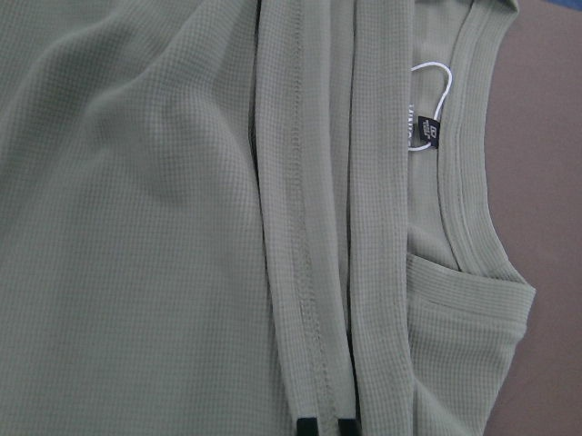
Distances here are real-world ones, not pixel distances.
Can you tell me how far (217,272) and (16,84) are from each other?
130 millimetres

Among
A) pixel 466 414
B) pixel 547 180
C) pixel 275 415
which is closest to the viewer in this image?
pixel 275 415

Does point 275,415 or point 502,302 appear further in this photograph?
point 502,302

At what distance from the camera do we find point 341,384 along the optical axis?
0.574ft

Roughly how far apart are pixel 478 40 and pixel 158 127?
0.183 meters

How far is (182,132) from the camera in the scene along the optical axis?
196 millimetres

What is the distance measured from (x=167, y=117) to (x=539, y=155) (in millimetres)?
197

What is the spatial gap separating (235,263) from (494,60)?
184 millimetres

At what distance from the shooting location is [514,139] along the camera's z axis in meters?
0.230

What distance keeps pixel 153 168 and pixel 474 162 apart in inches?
6.42

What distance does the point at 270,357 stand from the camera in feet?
0.578

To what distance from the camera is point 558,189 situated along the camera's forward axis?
228 mm

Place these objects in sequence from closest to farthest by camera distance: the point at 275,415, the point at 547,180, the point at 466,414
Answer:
the point at 275,415 → the point at 466,414 → the point at 547,180

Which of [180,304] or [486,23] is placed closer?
[180,304]

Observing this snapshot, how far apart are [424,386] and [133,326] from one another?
133 millimetres

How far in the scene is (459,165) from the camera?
8.65 inches

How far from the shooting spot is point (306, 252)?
190 mm

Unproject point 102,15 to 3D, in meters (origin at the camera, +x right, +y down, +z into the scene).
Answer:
(-0.093, -0.098, 0.205)

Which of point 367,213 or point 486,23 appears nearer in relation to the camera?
point 367,213

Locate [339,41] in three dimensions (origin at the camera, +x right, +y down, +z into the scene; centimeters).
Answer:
(2.5, -9.3, 22.3)

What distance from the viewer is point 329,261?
187 millimetres

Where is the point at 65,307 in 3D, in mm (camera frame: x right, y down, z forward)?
(-97, 39, 179)

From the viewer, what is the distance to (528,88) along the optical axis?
0.780ft
